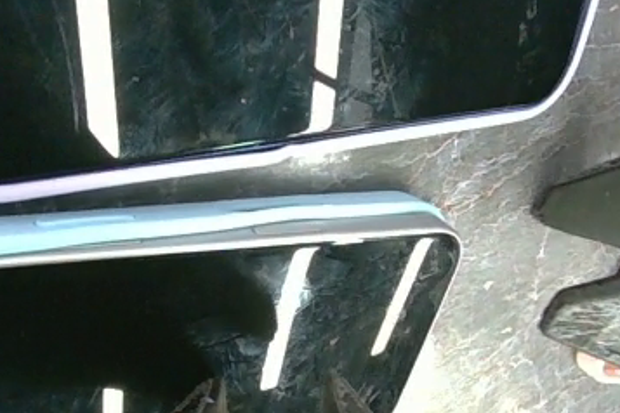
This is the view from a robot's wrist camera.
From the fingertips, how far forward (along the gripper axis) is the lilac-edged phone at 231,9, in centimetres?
About 3.1 cm, forward only.

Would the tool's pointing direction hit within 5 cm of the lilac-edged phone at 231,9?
no

